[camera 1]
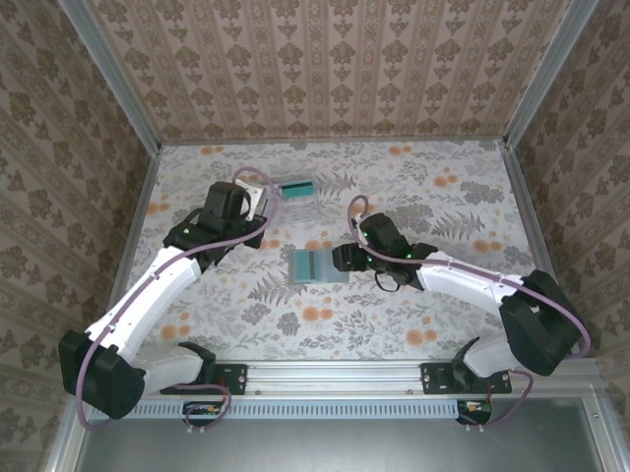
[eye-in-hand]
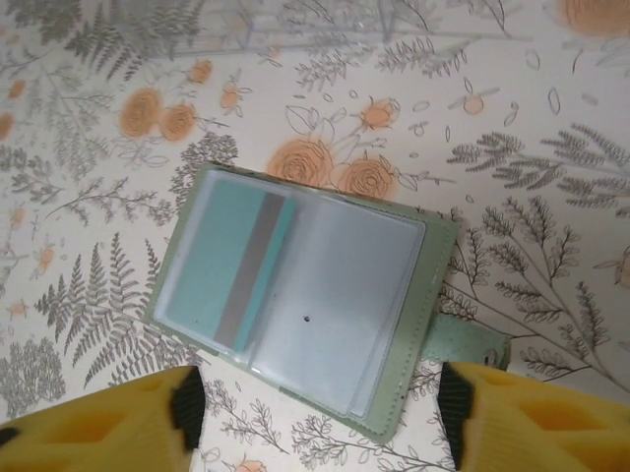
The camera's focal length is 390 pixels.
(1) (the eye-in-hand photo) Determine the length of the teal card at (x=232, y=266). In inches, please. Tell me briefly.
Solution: About 3.4 inches.
